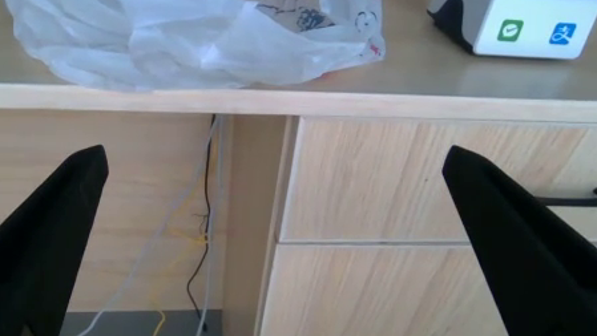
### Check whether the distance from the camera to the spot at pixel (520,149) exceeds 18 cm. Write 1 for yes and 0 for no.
1

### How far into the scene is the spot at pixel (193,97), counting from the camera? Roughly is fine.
27 cm

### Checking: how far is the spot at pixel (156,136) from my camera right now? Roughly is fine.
81 cm

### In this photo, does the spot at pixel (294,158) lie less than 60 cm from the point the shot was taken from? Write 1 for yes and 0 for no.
1

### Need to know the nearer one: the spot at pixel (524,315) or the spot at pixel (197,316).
the spot at pixel (524,315)

